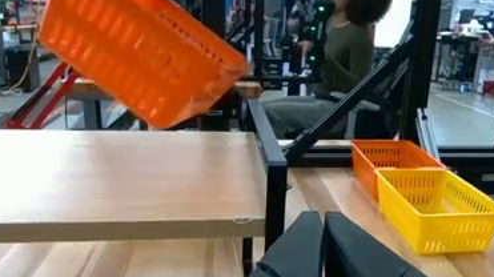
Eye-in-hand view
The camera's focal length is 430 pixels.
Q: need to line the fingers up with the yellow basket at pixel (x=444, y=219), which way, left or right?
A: right
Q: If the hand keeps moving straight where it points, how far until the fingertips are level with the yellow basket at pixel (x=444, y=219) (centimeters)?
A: 33.7
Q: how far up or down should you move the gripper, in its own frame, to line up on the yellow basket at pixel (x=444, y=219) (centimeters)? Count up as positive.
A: -17.5
